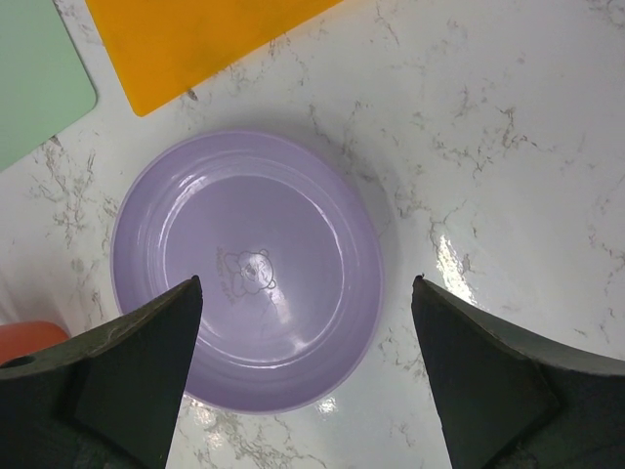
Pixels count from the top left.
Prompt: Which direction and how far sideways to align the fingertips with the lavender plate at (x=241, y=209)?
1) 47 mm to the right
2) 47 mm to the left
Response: 2

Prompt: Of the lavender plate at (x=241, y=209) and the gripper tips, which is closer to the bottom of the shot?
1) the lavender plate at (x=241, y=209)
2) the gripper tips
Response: 2

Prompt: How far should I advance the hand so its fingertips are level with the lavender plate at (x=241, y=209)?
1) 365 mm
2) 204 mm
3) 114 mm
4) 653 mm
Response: 3

